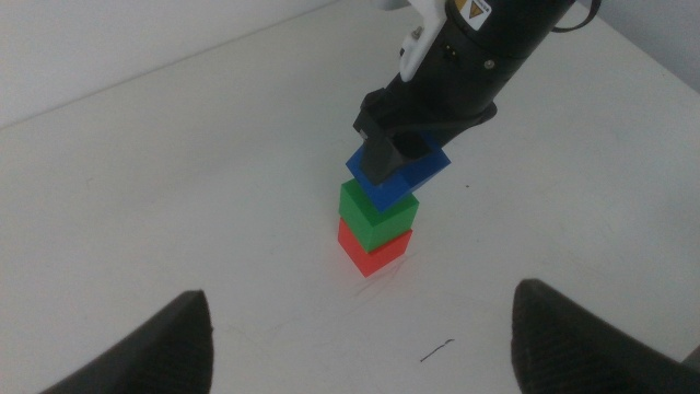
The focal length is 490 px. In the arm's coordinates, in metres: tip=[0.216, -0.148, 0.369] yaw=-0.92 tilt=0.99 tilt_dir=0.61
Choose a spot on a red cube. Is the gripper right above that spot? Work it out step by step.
Red cube: pixel (372, 261)
Where the gripper would land: below the picture
Gap right in the picture ≈ 0.031 m
Gap up in the picture ≈ 0.174 m
Picture right, in the arm's axes = (cos(yaw), sin(yaw)) = (cos(-0.92), sin(-0.92)) = (0.606, -0.796)
Picture up, in the arm's axes = (-sin(yaw), cos(yaw)) = (0.796, 0.606)
Move = gap right · picture right + gap up · picture up = 0.031 · (0.606, -0.796) + 0.174 · (0.796, 0.606) = (0.157, 0.081) m
Goal = tip + move = (0.216, -0.148) + (0.157, 0.081) = (0.373, -0.067) m
Distance to move = √(0.157² + 0.081²) = 0.177 m
Lined up (within 0.02 m)? 0.177 ≥ 0.02, so no
